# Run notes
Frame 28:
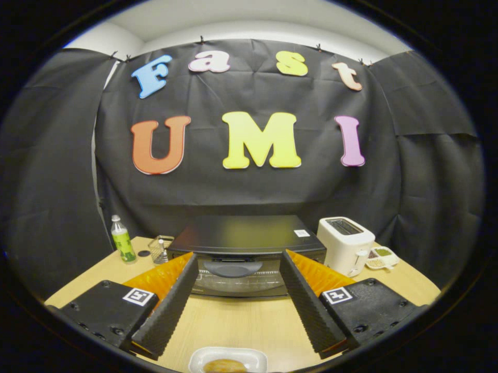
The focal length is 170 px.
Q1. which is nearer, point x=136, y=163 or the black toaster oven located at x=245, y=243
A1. black toaster oven located at x=245, y=243

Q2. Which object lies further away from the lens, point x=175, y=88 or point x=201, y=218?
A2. point x=175, y=88

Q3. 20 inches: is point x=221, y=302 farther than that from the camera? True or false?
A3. False

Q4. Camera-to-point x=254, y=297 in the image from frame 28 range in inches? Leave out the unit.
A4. 13.0

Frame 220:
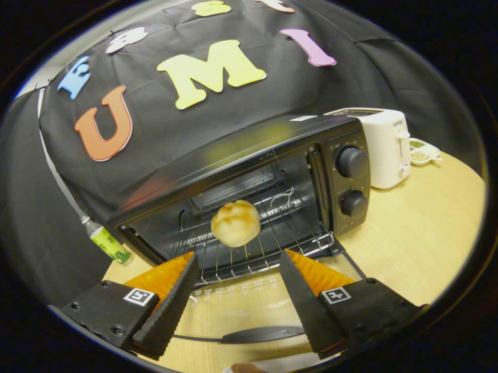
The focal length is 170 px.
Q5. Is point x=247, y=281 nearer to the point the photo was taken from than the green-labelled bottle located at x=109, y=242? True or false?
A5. True

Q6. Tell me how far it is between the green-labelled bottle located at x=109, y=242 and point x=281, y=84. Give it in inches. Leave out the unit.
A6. 31.0

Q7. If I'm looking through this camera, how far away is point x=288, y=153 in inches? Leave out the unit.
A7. 6.0

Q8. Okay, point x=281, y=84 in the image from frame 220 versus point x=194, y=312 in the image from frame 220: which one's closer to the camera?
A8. point x=194, y=312 in the image from frame 220

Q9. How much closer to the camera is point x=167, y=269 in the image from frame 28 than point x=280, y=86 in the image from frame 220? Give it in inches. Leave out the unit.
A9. 15.4

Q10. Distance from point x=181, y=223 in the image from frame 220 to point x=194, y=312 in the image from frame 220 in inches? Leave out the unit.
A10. 7.9

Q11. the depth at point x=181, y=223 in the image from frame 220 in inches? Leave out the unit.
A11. 12.3

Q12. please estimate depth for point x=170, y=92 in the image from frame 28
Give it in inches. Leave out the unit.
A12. 27.6

